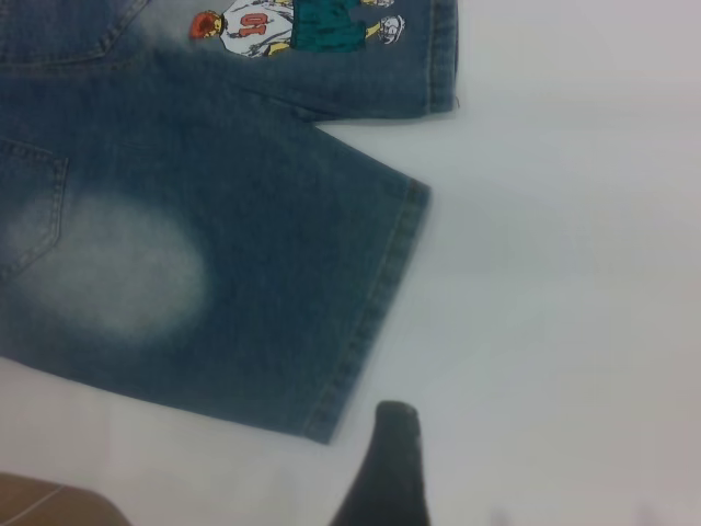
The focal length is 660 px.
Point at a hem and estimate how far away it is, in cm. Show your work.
Pixel: (324, 416)
Endpoints: (314, 439), (425, 185)
Size in the image = sqrt((425 - 314)^2 + (439 - 185)^2) = 277 px
Actual size: about 18.1 cm
Distance = focal length * actual size / size in the image = 660 * 18.1 / 277 = 43.1 cm
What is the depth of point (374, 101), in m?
0.480
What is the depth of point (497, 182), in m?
0.444
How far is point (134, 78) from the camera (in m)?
0.516
